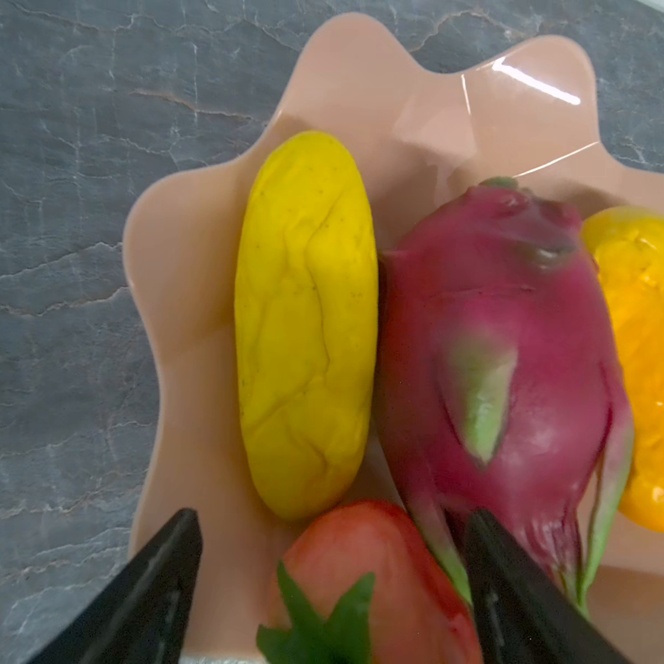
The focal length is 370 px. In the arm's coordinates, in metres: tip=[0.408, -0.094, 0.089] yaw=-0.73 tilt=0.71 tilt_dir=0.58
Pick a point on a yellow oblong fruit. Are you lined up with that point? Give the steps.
Yellow oblong fruit: pixel (306, 275)
Spot straight below the gripper: (319, 527)
Gap right in the image ≈ -0.004 m
Gap up in the image ≈ 0.066 m
Image right, in the arm's axes = (cos(yaw), sin(yaw)) = (cos(-0.73), sin(-0.73)) = (0.745, -0.667)
Image up, in the arm's axes = (-sin(yaw), cos(yaw)) = (0.667, 0.745)
Move = gap right × image right + gap up × image up = -0.004 × (0.745, -0.667) + 0.066 × (0.667, 0.745) = (0.041, 0.052) m
Target = tip + move = (0.408, -0.094) + (0.041, 0.052) = (0.449, -0.042) m
Length of the move = √(0.041² + 0.052²) = 0.066 m
Lined up (within 0.02 m)? 0.066 ≥ 0.02, so no
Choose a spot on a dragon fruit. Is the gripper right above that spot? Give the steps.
Dragon fruit: pixel (502, 404)
Spot straight below the gripper: (319, 527)
Gap right in the image ≈ 0.047 m
Gap up in the image ≈ 0.030 m
Image right, in the arm's axes = (cos(yaw), sin(yaw)) = (cos(-0.73), sin(-0.73)) = (0.745, -0.667)
Image up, in the arm's axes = (-sin(yaw), cos(yaw)) = (0.667, 0.745)
Move = gap right × image right + gap up × image up = 0.047 × (0.745, -0.667) + 0.030 × (0.667, 0.745) = (0.055, -0.009) m
Target = tip + move = (0.408, -0.094) + (0.055, -0.009) = (0.463, -0.103) m
Length of the move = √(0.055² + (-0.009)²) = 0.056 m
Lined up (within 0.02 m)? 0.056 ≥ 0.02, so no
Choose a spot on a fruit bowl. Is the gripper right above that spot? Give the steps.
Fruit bowl: pixel (435, 132)
Spot straight below the gripper: (319, 527)
Gap right in the image ≈ 0.060 m
Gap up in the image ≈ 0.145 m
Image right, in the arm's axes = (cos(yaw), sin(yaw)) = (cos(-0.73), sin(-0.73)) = (0.745, -0.667)
Image up, in the arm's axes = (-sin(yaw), cos(yaw)) = (0.667, 0.745)
Move = gap right × image right + gap up × image up = 0.060 × (0.745, -0.667) + 0.145 × (0.667, 0.745) = (0.141, 0.068) m
Target = tip + move = (0.408, -0.094) + (0.141, 0.068) = (0.549, -0.026) m
Length of the move = √(0.141² + 0.068²) = 0.157 m
Lined up (within 0.02 m)? 0.157 ≥ 0.02, so no
